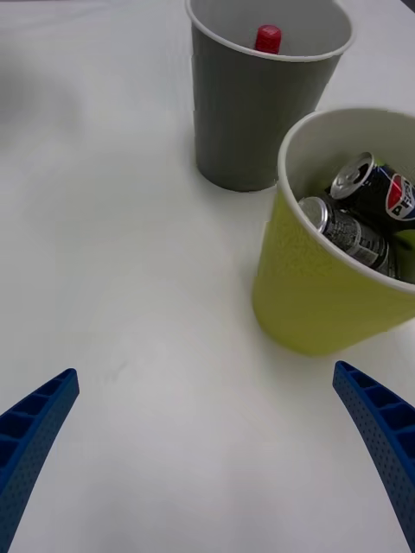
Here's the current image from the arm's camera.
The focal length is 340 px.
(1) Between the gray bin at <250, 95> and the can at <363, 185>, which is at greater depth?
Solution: The gray bin
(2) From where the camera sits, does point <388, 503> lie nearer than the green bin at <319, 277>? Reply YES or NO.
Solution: NO
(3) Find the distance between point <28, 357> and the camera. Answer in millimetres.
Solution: 386 mm
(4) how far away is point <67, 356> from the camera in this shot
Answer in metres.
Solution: 0.394 m
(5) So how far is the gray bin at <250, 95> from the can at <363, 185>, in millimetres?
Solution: 183 mm
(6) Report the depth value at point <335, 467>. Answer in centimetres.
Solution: 37.6 cm
